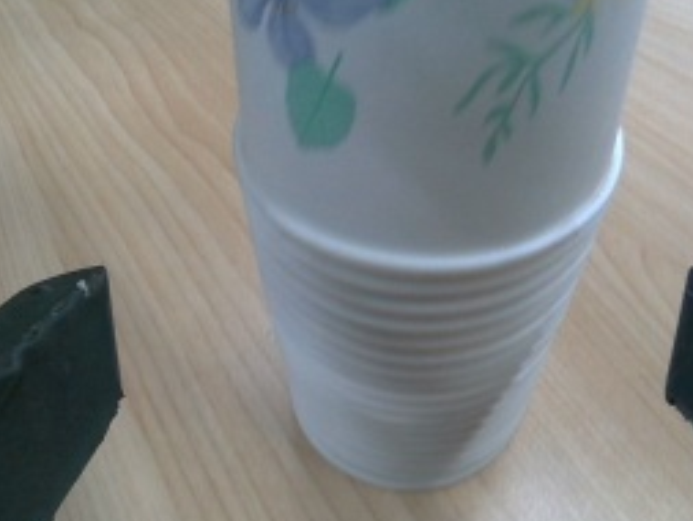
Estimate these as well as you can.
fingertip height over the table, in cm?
7.9 centimeters.

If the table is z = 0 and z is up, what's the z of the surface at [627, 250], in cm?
0.0 centimeters.

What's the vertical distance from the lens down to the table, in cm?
17.0 centimeters.

